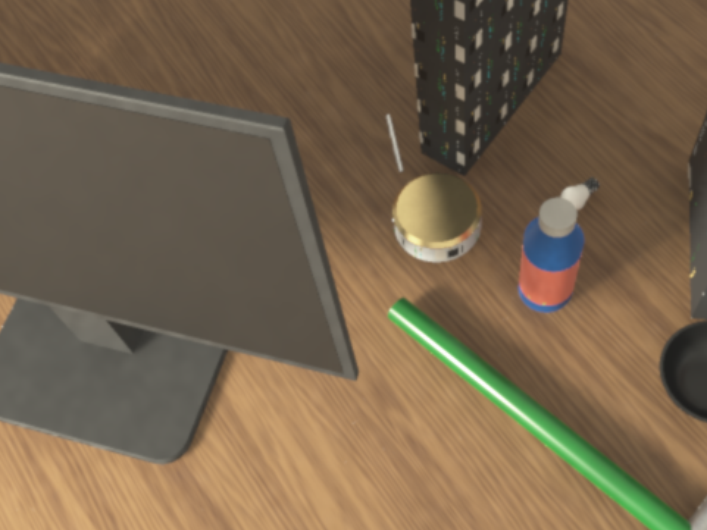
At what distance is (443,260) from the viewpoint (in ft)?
2.874

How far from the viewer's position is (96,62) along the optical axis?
1053 mm

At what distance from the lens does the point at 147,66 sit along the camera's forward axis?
1.042 metres

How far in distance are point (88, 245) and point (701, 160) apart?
552mm

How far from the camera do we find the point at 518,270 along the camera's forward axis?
2.852ft

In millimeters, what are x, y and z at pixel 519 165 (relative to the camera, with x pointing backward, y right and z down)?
(-927, 168, -101)

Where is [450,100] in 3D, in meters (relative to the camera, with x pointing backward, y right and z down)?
(-0.835, 0.088, -0.149)

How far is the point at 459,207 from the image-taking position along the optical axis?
869mm

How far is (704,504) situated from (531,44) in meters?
0.455

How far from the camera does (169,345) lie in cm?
86.0

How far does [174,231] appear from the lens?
568 mm

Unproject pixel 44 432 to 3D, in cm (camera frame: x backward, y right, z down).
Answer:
(-83.5, -27.8, 15.1)

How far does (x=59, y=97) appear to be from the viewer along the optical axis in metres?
0.468

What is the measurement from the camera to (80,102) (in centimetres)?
46.6
